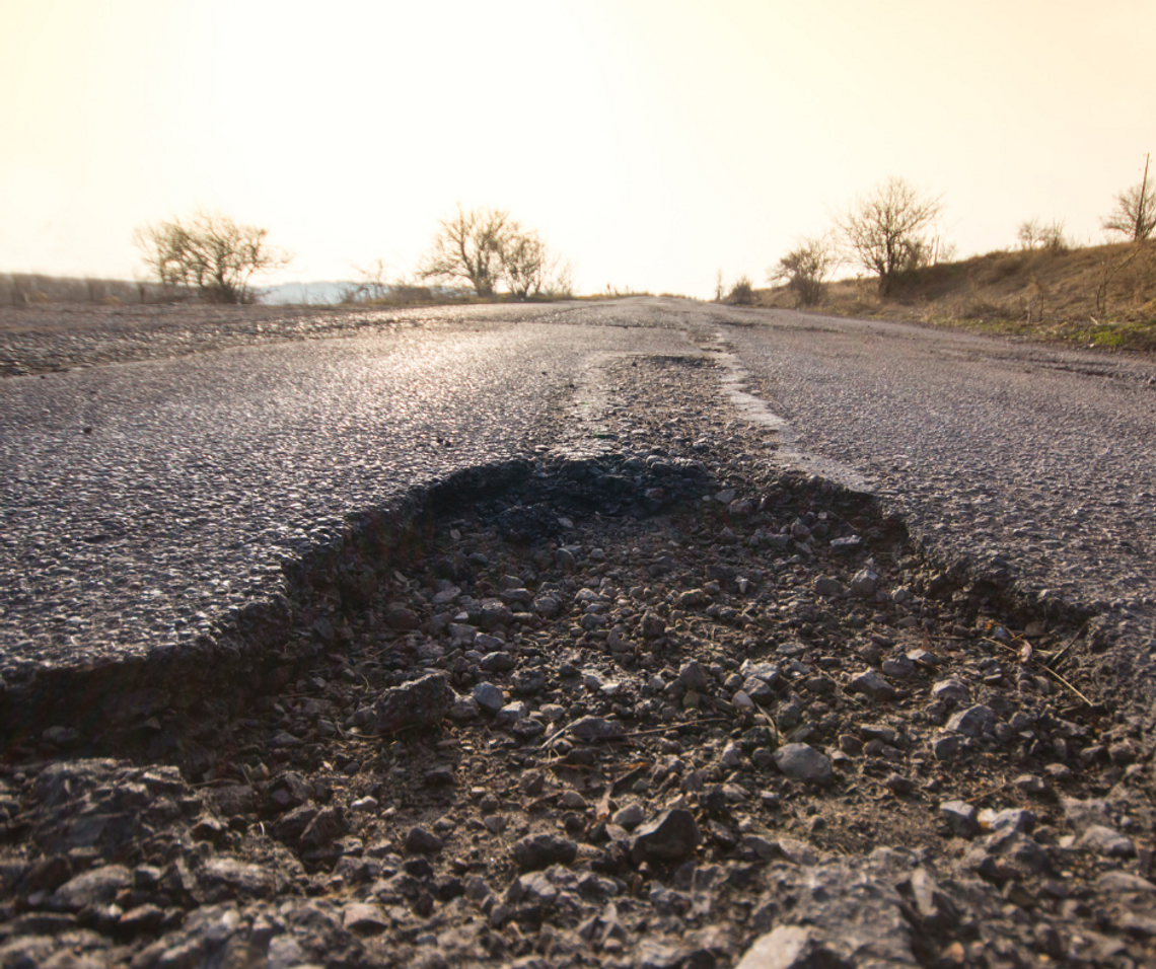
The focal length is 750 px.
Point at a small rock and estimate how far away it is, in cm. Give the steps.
Position in the image: (91, 888)
Edge pixels: (50, 904), (132, 873)
Size in the image = sqrt((132 - 50)^2 + (904 - 873)^2) = 88 px
Actual size ≈ 4.0 cm
Distance = focal length * actual size / size in the image = 750 * 4.0 / 88 = 34.1 cm
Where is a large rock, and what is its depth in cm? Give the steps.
Position in the image: (415, 703)
Edge pixels: (377, 719), (452, 688)
Size in the image = sqrt((452 - 377)^2 + (719 - 688)^2) = 81 px
Actual size ≈ 5.5 cm
Distance = focal length * actual size / size in the image = 750 * 5.5 / 81 = 50.9 cm
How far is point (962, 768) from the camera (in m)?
0.45
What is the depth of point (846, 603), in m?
0.63
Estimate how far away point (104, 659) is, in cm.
45.1
